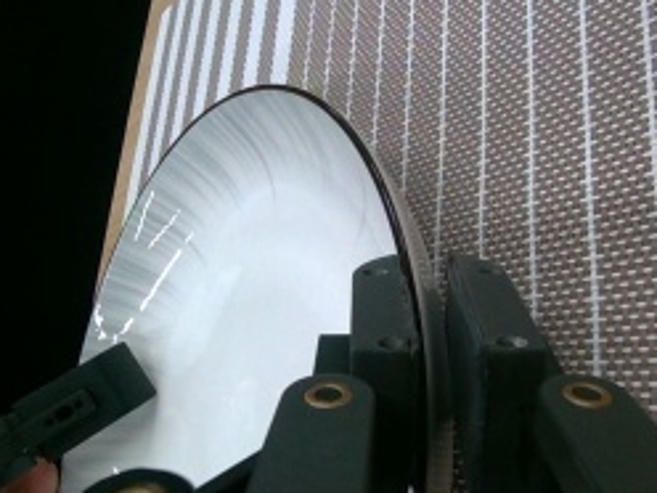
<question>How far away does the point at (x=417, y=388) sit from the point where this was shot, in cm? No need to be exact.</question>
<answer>7 cm</answer>
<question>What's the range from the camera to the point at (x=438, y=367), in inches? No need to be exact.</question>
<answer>3 in</answer>
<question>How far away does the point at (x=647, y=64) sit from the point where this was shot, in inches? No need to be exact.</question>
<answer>4 in</answer>
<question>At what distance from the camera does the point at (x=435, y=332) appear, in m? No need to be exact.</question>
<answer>0.09 m</answer>
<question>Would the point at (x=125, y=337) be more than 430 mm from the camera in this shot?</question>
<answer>no</answer>
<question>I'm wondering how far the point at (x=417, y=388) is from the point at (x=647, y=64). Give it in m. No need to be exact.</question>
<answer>0.08 m</answer>
